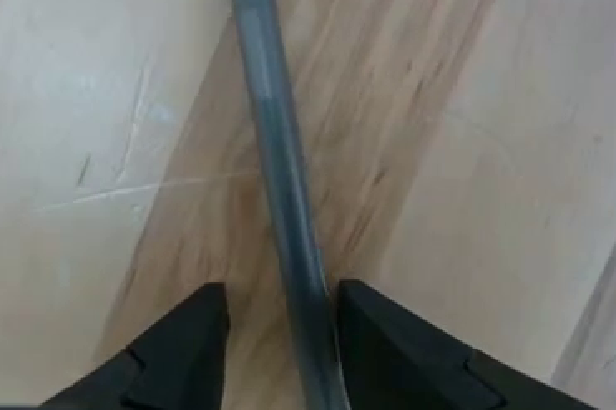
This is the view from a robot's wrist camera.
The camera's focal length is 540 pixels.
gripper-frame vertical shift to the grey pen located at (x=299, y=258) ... 1.5 cm up
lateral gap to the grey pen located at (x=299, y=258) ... 0.1 cm to the right
